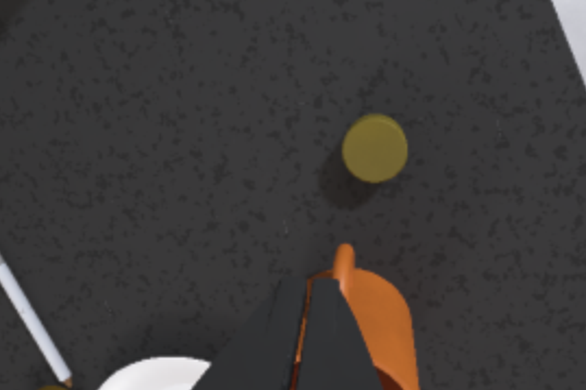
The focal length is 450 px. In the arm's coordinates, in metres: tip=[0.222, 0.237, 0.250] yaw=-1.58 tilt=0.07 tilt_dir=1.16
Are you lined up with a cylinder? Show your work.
Cylinder: pixel (375, 149)
Spot straight below the gripper: (348, 158)
Offset right in the picture ≈ 0.016 m
Offset up in the picture ≈ 0.006 m
Picture right, in the arm's axes = (cos(yaw), sin(yaw)) = (cos(-1.58), sin(-1.58)) = (-0.009, -1.000)
Picture up, in the arm's axes = (-sin(yaw), cos(yaw)) = (1.000, -0.009)
Move = offset right * picture right + offset up * picture up = 0.016 * (-0.009, -1.000) + 0.006 * (1.000, -0.009) = (0.006, -0.016) m
Goal = tip + move = (0.222, 0.237) + (0.006, -0.016) = (0.228, 0.221) m
Distance to move = sqrt(0.006^2 + (-0.016)^2) = 0.017 m
Lined up (within 0.02 m)? 0.017 < 0.02, so yes
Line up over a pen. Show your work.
Pen: pixel (29, 317)
Spot straight below the gripper: (348, 158)
Offset right in the picture ≈ -0.240 m
Offset up in the picture ≈ -0.138 m
Picture right, in the arm's axes = (cos(yaw), sin(yaw)) = (cos(-1.58), sin(-1.58)) = (-0.009, -1.000)
Picture up, in the arm's axes = (-sin(yaw), cos(yaw)) = (1.000, -0.009)
Move = offset right * picture right + offset up * picture up = -0.240 * (-0.009, -1.000) + (-0.138) * (1.000, -0.009) = (-0.136, 0.241) m
Goal = tip + move = (0.222, 0.237) + (-0.136, 0.241) = (0.086, 0.478) m
Distance to move = sqrt((-0.136)^2 + 0.241^2) = 0.277 m
Lined up before moving (within 0.02 m)? 0.277 >= 0.02, so no
